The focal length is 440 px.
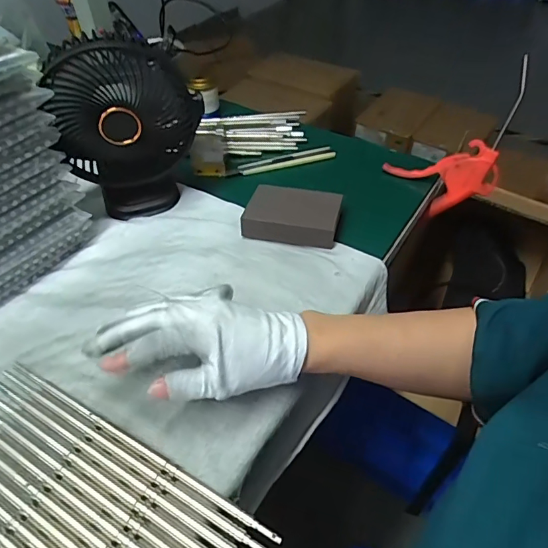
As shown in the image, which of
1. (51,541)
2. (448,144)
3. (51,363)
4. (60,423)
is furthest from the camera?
(448,144)

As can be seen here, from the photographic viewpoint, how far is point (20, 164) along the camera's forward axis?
387mm

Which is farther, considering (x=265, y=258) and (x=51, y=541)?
(x=265, y=258)

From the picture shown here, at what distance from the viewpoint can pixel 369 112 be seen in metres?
1.269

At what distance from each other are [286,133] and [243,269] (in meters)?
0.268

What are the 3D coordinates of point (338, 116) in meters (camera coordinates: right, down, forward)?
(0.191, -0.470, 1.324)

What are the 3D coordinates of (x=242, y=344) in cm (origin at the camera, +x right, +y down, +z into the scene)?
(-2.2, 5.0, 31.3)

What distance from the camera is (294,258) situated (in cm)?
45.9

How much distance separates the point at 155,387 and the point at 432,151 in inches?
43.97

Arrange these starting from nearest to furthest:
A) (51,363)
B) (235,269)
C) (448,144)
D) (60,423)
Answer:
(60,423) < (51,363) < (235,269) < (448,144)

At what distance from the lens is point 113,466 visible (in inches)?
12.48

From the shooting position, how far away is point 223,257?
0.461m

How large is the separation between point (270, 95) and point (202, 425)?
1236 millimetres

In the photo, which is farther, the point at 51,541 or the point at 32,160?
the point at 32,160

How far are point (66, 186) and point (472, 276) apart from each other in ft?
1.881

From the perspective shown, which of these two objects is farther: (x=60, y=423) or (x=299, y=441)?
(x=299, y=441)

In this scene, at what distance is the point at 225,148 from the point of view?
1.947ft

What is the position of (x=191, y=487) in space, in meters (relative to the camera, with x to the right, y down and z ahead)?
(-0.057, 0.147, 0.306)

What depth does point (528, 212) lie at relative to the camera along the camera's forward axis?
2.071 ft

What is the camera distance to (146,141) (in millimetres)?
475

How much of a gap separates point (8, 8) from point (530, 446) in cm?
62.3

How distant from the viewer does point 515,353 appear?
0.308 meters

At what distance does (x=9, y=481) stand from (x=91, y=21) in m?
0.529
